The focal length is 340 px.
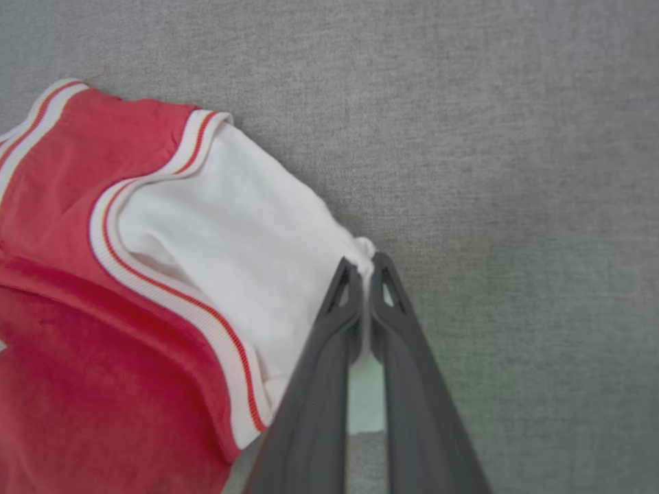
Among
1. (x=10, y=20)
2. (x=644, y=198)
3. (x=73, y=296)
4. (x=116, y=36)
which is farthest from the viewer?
(x=10, y=20)

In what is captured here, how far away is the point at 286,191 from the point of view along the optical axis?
0.128 metres

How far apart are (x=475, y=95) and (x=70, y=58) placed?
0.201 m

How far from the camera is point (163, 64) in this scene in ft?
0.520

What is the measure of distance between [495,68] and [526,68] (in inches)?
0.45

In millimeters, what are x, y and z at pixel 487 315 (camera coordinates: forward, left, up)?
(118, -57, -25)

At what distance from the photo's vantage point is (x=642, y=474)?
0.103m

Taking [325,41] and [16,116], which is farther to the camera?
[16,116]

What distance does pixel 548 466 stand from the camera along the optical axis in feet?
0.368

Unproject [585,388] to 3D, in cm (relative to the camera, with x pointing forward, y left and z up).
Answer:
(10.9, -9.0, -5.0)

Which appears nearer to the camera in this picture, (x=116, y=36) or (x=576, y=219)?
(x=576, y=219)

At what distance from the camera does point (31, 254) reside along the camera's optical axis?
146 mm

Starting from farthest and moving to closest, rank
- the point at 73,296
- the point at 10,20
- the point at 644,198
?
the point at 10,20
the point at 73,296
the point at 644,198

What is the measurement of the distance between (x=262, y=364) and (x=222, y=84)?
0.389ft

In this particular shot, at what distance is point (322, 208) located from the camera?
12.3 cm

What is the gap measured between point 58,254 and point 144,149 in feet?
0.178

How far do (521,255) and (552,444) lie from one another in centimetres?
6.9

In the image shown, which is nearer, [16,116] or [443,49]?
[443,49]

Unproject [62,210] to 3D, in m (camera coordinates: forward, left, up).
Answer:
(0.145, 0.111, 0.015)

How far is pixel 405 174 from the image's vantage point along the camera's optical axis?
0.126m

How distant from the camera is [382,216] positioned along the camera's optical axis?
0.127m

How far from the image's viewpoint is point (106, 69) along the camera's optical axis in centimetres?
16.8

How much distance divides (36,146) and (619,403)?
0.261m
